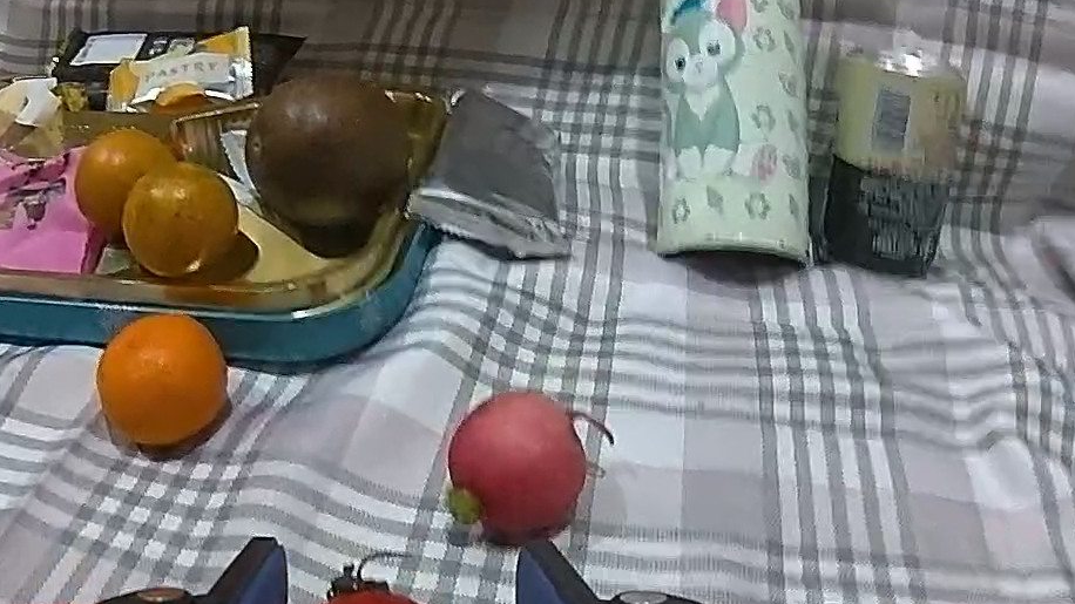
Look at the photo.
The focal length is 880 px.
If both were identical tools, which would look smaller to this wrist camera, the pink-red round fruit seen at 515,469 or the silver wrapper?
the silver wrapper
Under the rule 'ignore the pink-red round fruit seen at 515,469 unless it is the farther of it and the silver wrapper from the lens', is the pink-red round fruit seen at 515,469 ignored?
yes
